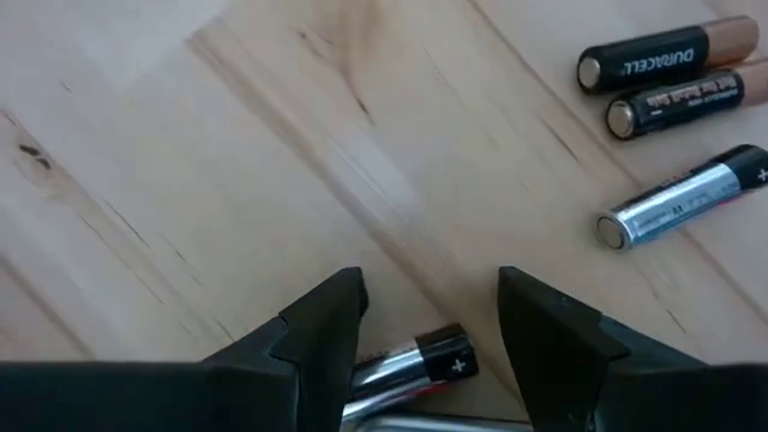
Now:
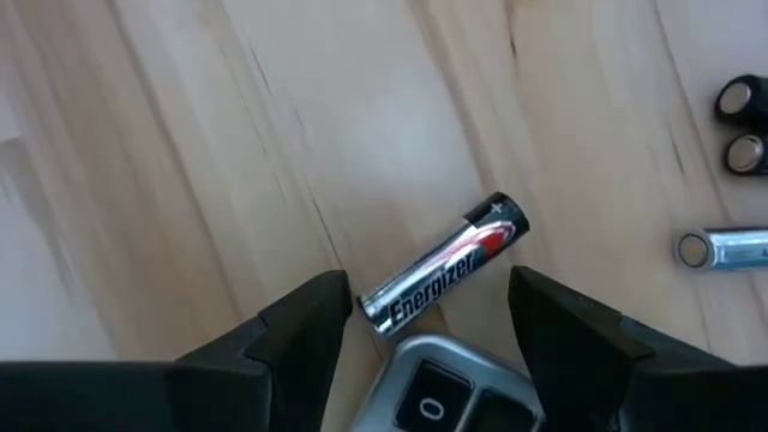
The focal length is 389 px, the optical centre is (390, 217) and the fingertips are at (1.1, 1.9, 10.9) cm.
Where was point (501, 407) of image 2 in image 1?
out of view
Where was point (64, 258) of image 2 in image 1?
out of view
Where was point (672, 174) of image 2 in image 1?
[564, 161]
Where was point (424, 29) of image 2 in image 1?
[272, 119]
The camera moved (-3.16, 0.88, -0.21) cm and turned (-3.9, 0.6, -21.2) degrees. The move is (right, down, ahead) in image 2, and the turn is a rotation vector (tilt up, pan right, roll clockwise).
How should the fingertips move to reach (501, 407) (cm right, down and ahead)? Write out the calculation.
In image 1: out of view, so can't triangulate
Estimated depth ~ 9.7 cm
Right of the camera = (x - centre x) * depth / focal length = (501 - 390) * 9.7 / 389 = 2.8 cm
Down from the camera = (y - centre y) * depth / focal length = (407 - 217) * 9.7 / 389 = 4.7 cm
From the fingertips = (right, down, depth) - fingertips = (2.8, 4.7, 9.7) - (1.1, 1.9, 10.9) = (1.7, 2.8, -1.2) cm
Would closing now pinch that exact spot? no
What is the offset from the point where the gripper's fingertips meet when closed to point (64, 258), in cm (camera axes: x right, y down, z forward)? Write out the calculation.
In image 1: out of view, so can't triangulate
Estimated depth ~ 10.0 cm
Right of the camera = (x - centre x) * depth / focal length = (64 - 390) * 10.0 / 389 = -8.4 cm
Down from the camera = (y - centre y) * depth / focal length = (258 - 217) * 10.0 / 389 = 1.1 cm
From the fingertips = (right, down, depth) - fingertips = (-8.4, 1.1, 10.0) - (1.1, 1.9, 10.9) = (-9.5, -0.8, -0.9) cm
Would closing now pinch that exact spot? no
